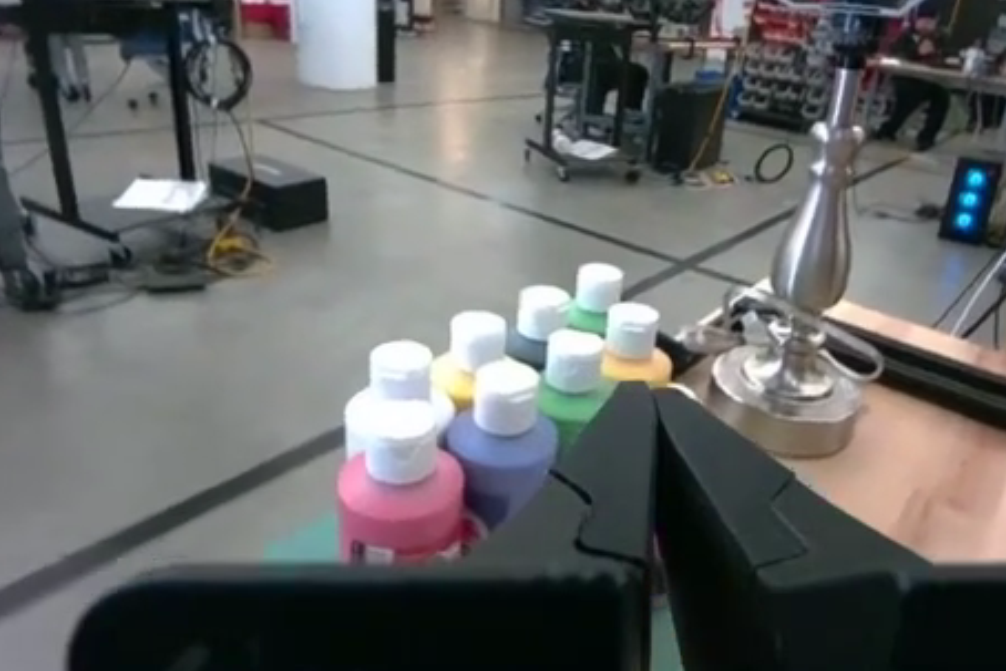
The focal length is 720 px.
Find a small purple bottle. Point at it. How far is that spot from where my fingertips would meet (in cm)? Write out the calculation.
Where the fingertips would meet: pixel (651, 415), depth ~ 11.0 cm
Small purple bottle: pixel (501, 439), depth ~ 31.8 cm
Forward = object depth - fingertip depth = 31.8 - 11.0 = 20.8 cm
Right of the fingertips ~ -4.7 cm
Down from the fingertips ~ 4.7 cm
Total distance = sqrt(forward**2 + right**2 + down**2) = sqrt(20.8**2 + (-4.7)**2 + 4.7**2) = 21.8 cm
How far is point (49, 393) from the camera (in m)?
1.987
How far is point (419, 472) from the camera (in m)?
0.280
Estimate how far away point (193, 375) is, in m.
2.139
